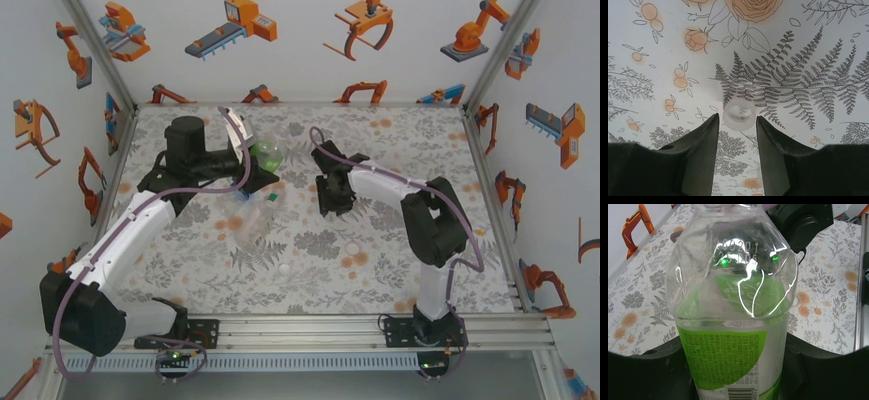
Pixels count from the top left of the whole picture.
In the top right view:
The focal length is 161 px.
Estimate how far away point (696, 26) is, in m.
0.124
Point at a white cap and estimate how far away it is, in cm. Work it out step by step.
Position in the image: (738, 111)
Edge pixels: (723, 114), (755, 114)
Apparent size = 755 − 723 = 32 px
Physical size ≈ 3.4 cm
Depth = focal length × physical size / apparent size = 161 × 3.4 / 32 = 17.1 cm
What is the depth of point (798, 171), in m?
0.051
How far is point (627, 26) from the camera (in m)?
0.128
